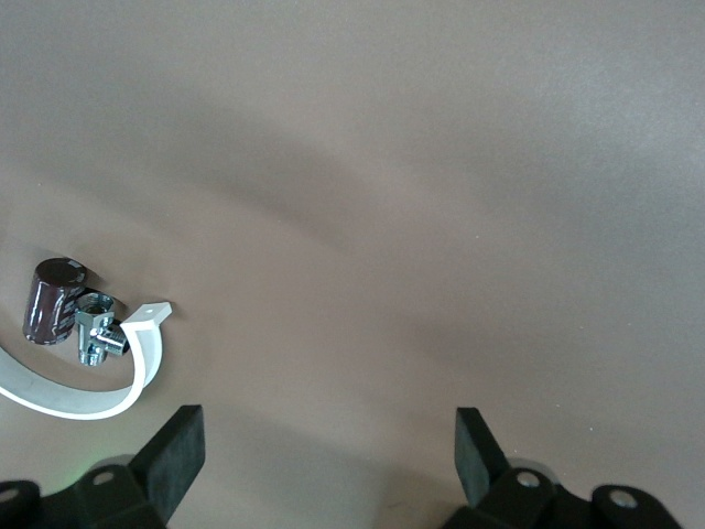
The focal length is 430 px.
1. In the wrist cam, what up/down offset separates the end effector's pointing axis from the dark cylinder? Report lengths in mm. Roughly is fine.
46 millimetres up
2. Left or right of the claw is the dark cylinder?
Left
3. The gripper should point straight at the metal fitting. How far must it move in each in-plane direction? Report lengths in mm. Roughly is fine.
175 millimetres to the left; 1 millimetre up
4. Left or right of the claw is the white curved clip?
Left
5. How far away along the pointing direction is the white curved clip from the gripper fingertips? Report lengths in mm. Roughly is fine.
Approximately 181 millimetres
